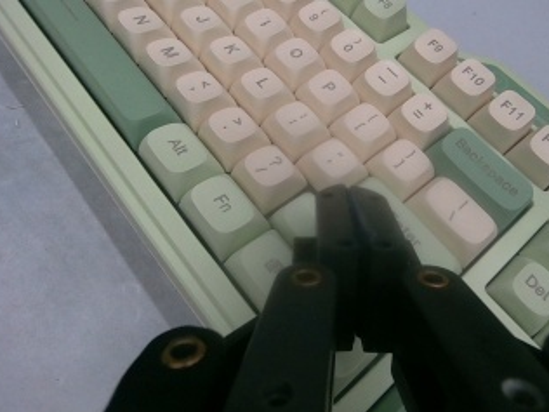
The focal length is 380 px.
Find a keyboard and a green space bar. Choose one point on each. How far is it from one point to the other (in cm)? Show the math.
Keyboard: pixel (235, 103), depth ≈ 12.9 cm
Green space bar: pixel (138, 110), depth ≈ 11.7 cm
Gap in the image plane ≈ 2.9 cm
Depth gap = 12.9 - 11.7 = 1.2 cm
Total distance = √(gap in the image plane² + depth gap²) = √(2.9² + 1.2²) = 3.1 cm
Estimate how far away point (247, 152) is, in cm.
11.8
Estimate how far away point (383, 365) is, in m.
0.090
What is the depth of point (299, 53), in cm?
13.9
